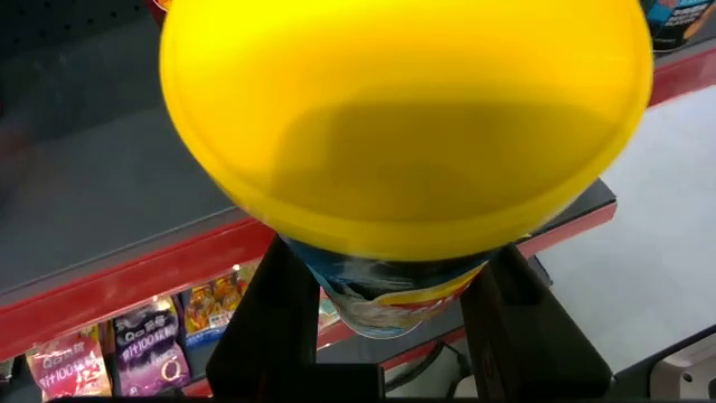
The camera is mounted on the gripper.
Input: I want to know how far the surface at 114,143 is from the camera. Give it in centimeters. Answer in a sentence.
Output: In this image, the depth of the surface at 114,143 is roughly 30.9 cm.
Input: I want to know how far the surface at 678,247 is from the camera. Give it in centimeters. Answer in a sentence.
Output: In this image, the depth of the surface at 678,247 is roughly 123.5 cm.
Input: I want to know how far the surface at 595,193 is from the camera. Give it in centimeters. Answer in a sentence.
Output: In this image, the depth of the surface at 595,193 is roughly 72.8 cm.
